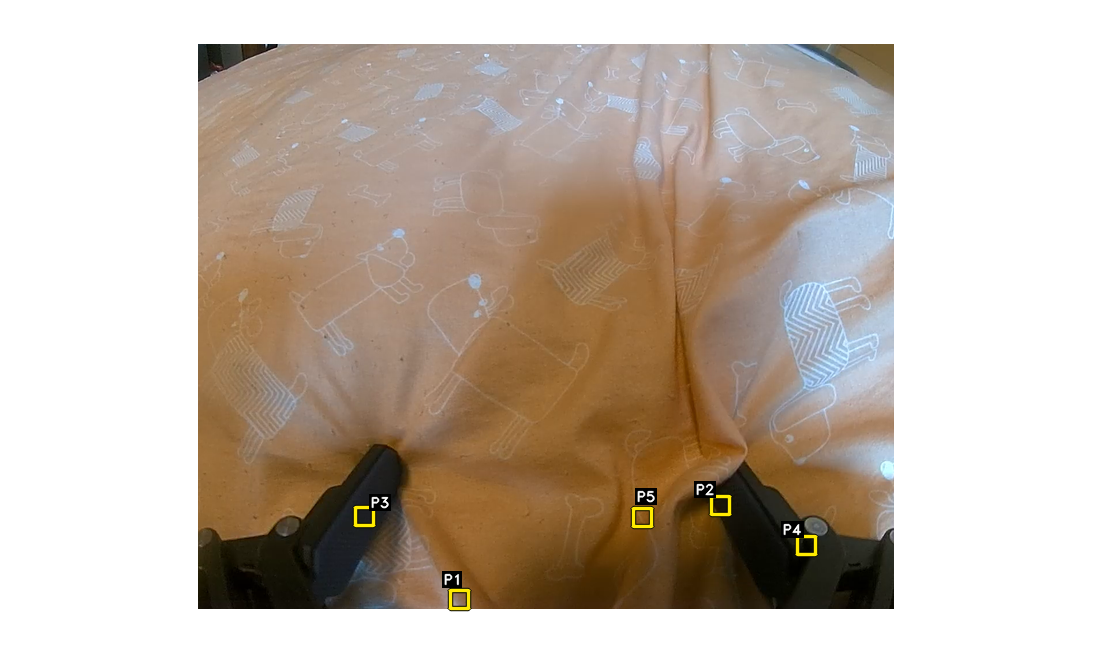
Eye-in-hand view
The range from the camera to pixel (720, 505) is 0.078 meters.
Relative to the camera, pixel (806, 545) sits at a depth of 0.048 meters.
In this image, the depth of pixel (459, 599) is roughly 0.066 meters.
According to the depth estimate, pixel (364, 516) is 0.068 meters from the camera.
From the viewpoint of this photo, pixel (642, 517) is 0.077 meters away.
